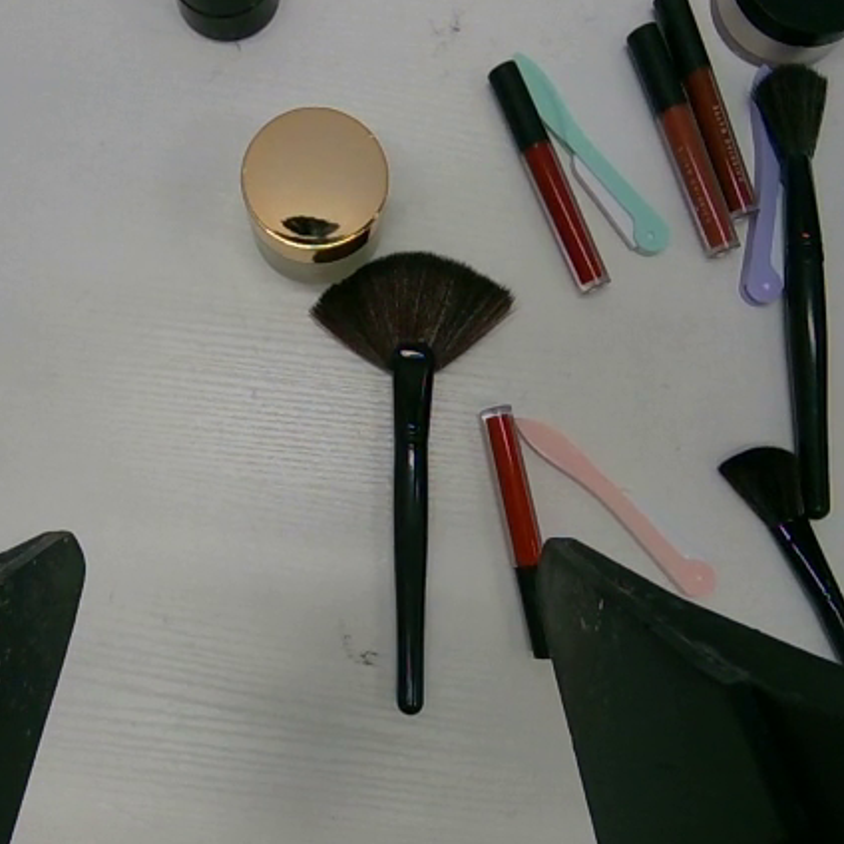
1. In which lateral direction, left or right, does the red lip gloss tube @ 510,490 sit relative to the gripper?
Right.
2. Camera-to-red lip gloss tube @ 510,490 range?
Approximately 31.3 cm.
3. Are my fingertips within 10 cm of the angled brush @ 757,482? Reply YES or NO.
NO.
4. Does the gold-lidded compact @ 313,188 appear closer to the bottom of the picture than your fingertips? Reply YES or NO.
NO.
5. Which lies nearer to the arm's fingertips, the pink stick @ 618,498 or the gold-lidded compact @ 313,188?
The gold-lidded compact.
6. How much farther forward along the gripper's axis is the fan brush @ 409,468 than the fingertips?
Approximately 11.6 cm.
